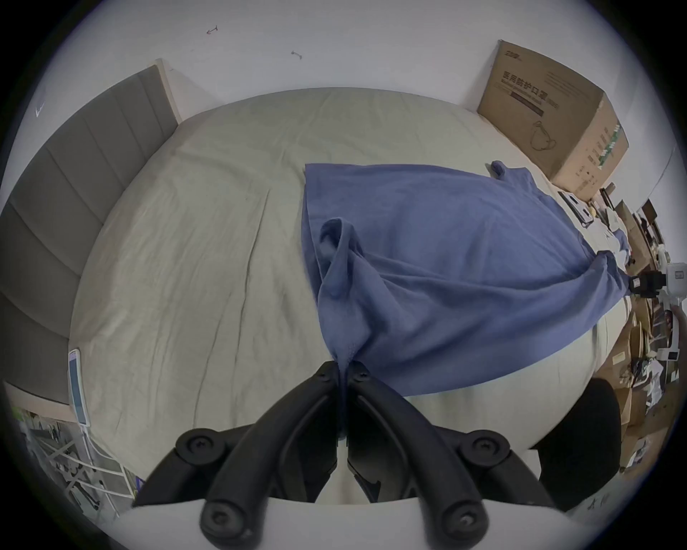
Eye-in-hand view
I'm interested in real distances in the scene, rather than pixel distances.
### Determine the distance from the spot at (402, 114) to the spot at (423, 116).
83 millimetres.

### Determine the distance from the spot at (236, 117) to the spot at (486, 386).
865 millimetres.

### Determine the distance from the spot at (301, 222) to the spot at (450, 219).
207 millimetres.

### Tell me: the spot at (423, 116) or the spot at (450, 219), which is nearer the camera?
The spot at (450, 219).

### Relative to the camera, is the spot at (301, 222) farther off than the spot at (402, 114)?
No.

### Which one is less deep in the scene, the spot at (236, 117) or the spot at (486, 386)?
The spot at (486, 386).

